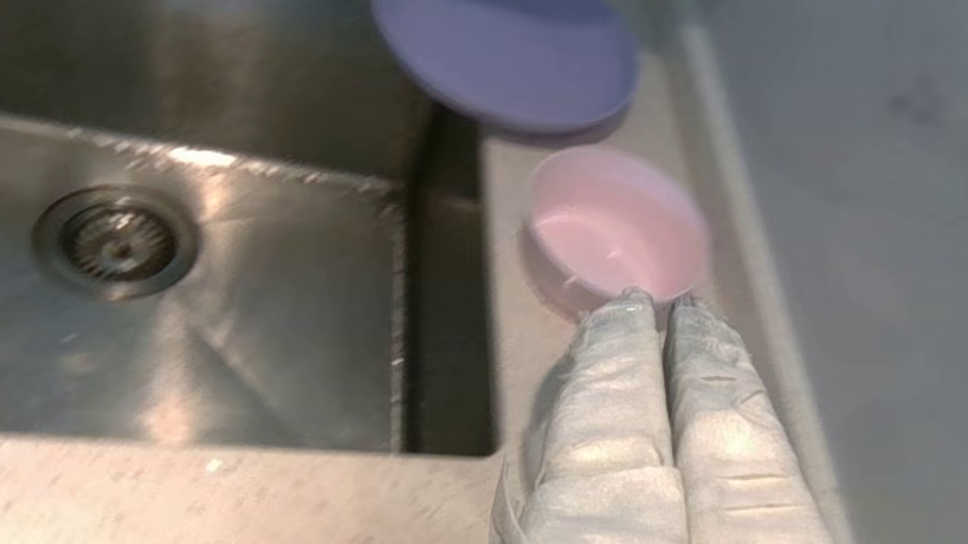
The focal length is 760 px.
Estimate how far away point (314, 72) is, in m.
0.687
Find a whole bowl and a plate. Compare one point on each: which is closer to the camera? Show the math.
Whole bowl: at (617, 231), depth ≈ 54.3 cm
Plate: at (505, 32), depth ≈ 59.8 cm
Depths: 54.3 < 59.8
Closer to the camera: whole bowl
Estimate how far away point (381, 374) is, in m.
0.684
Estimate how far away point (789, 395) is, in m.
0.459
